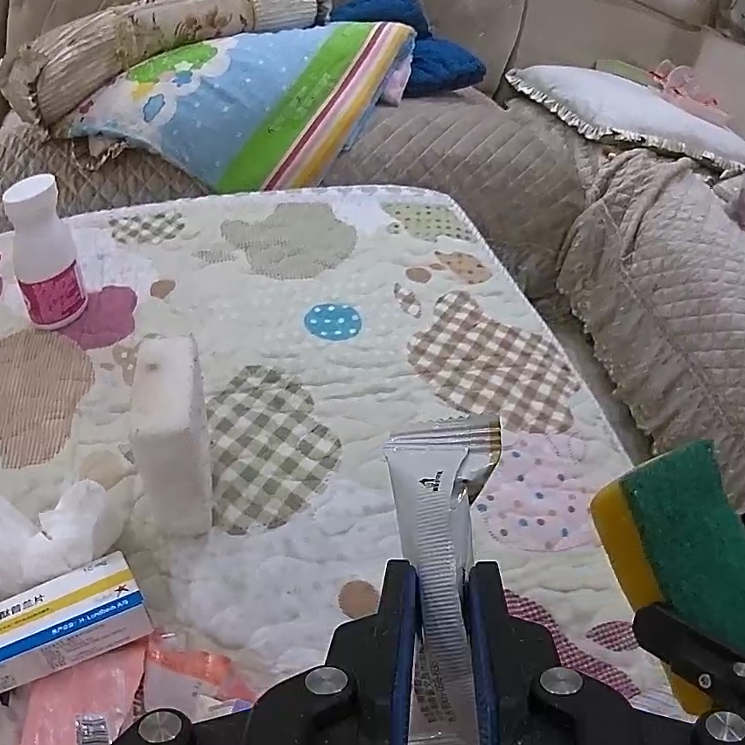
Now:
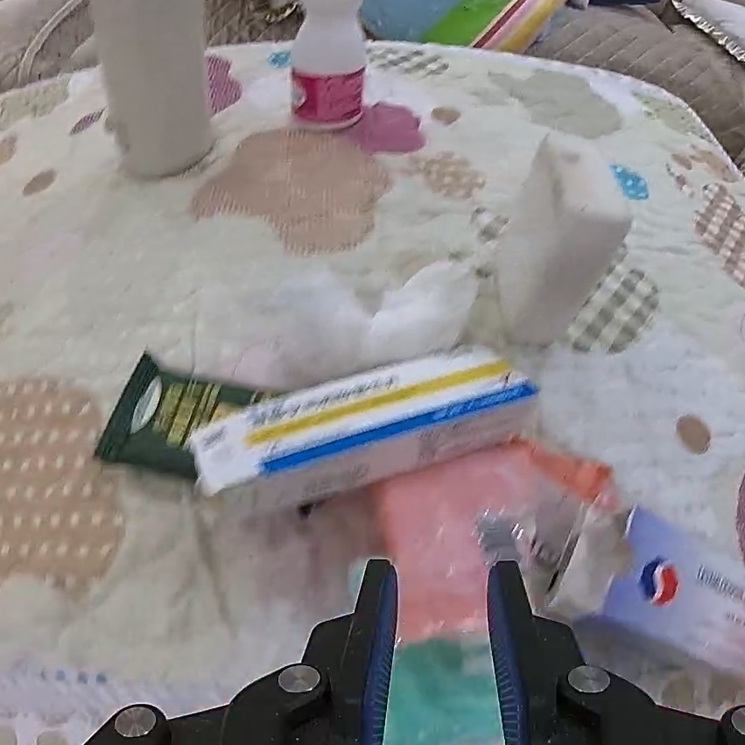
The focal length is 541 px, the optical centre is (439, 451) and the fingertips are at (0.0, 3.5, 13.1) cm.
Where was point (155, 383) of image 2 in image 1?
out of view
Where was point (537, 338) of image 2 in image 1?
[186, 531]
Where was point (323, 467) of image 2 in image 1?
out of view
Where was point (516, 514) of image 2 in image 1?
[116, 714]
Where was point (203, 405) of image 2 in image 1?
out of view
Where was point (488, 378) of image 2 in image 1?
[107, 591]
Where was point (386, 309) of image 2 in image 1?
[41, 530]
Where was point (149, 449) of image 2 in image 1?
out of view
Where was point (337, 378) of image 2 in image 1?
[15, 592]
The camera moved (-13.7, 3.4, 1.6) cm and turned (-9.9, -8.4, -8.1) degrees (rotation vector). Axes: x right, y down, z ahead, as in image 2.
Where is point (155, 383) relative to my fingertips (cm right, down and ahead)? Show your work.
Same point in image 1: out of view, so can't triangulate
Depth ~ 20.2 cm
Right of the camera ~ -11.8 cm
Down from the camera ~ -2.8 cm
Offset = (right, down, depth) - fingertips = (-11.8, -2.8, 20.2) - (0.0, 3.5, 13.1) = (-11.8, -6.3, 7.1) cm
Between the fingers? no
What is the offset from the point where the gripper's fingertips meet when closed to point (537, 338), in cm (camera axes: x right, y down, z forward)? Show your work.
Same point in image 1: (186, 531)
Lens distortion: too large to triangulate
Depth ~ 25.2 cm
Right of the camera ~ 4.7 cm
Down from the camera ~ -5.4 cm
Offset = (right, down, depth) - fingertips = (4.7, -5.4, 25.2) - (0.0, 3.5, 13.1) = (4.7, -8.9, 12.1) cm
Between the fingers? no
